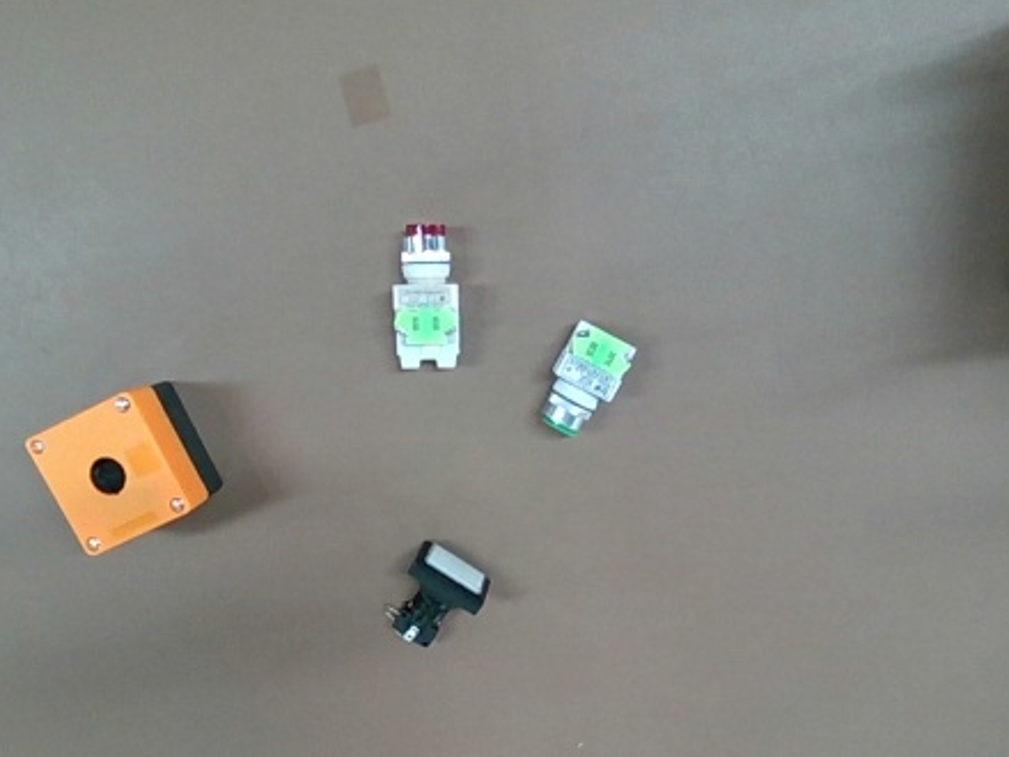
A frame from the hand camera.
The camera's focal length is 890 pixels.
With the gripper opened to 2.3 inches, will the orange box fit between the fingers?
No
